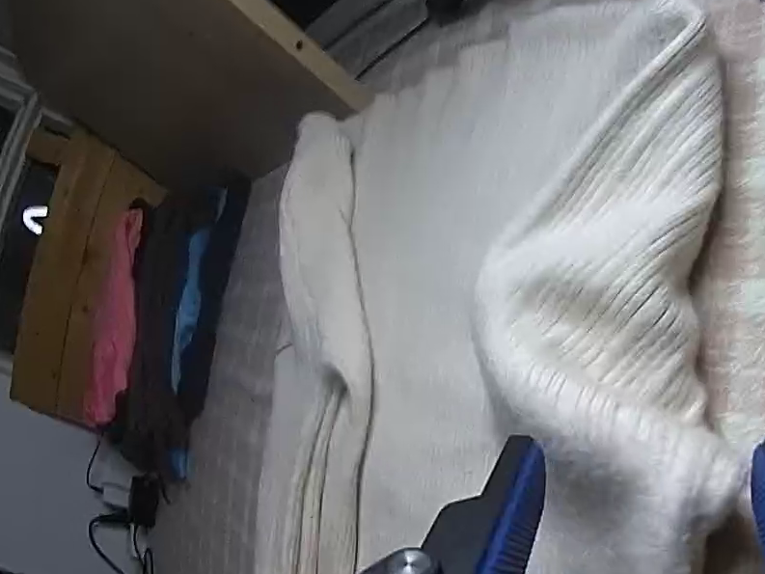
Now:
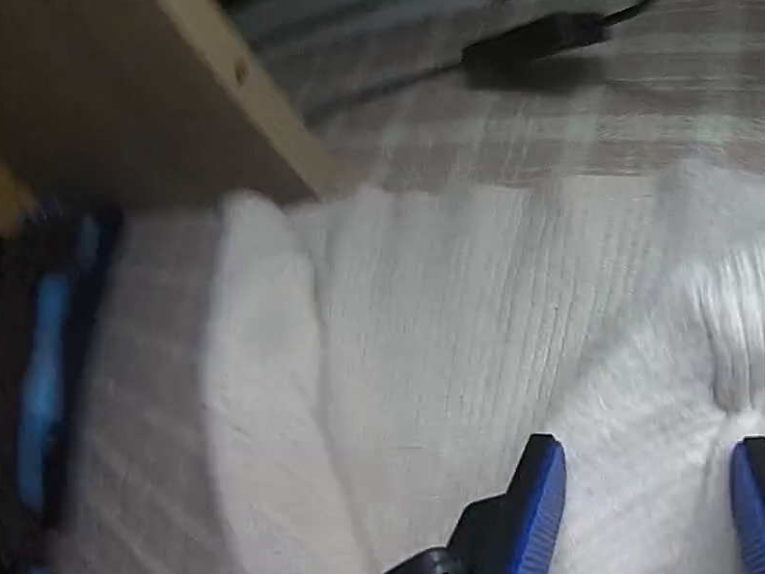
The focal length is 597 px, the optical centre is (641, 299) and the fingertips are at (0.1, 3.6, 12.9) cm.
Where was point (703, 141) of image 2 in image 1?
[536, 9]
